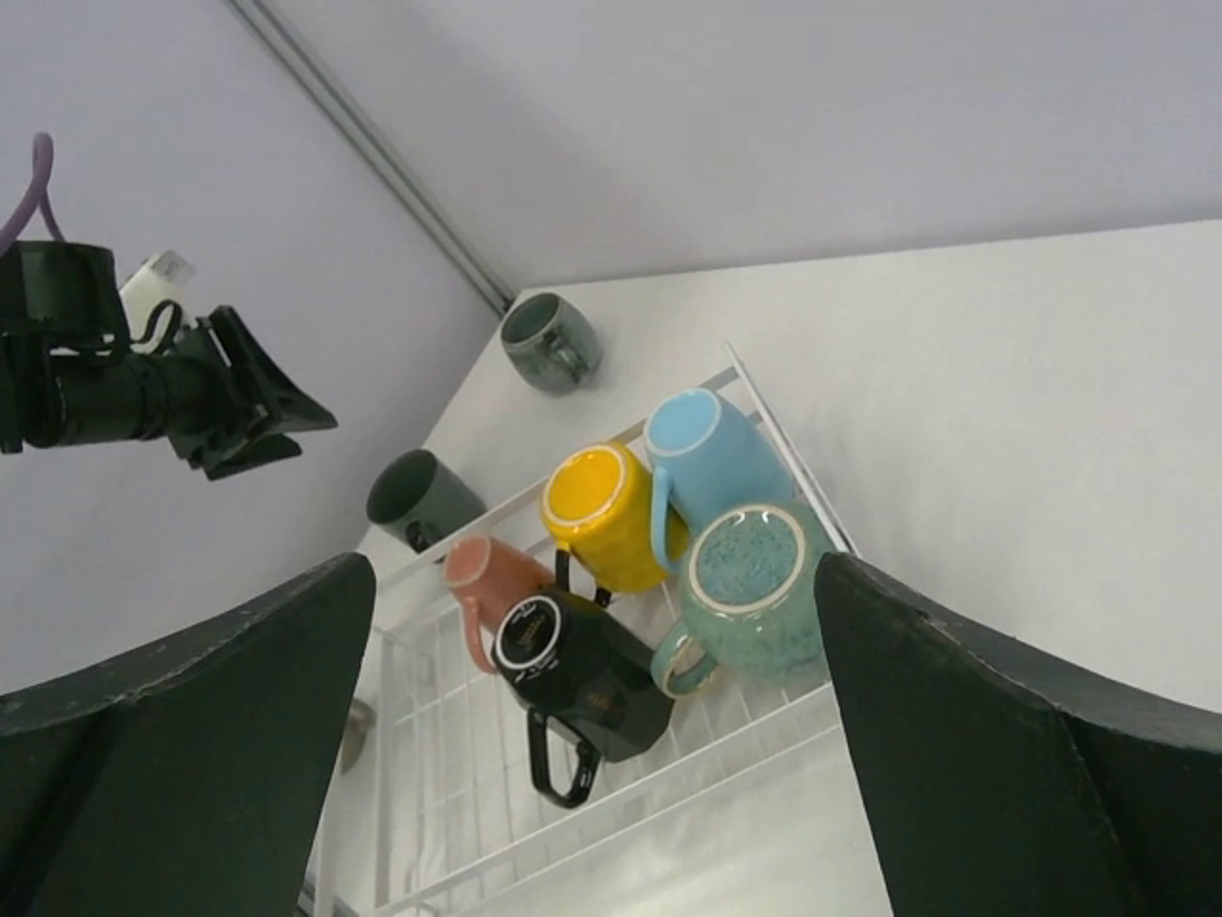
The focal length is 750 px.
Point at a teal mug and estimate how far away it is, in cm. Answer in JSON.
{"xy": [749, 568], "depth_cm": 42.7}
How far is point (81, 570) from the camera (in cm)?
72.3
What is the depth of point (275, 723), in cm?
10.6
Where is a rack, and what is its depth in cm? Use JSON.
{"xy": [464, 830], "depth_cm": 56.6}
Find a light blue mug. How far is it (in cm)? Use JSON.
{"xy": [715, 467], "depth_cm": 48.5}
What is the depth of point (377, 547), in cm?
85.6
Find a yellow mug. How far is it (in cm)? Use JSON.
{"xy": [596, 497], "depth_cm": 52.1}
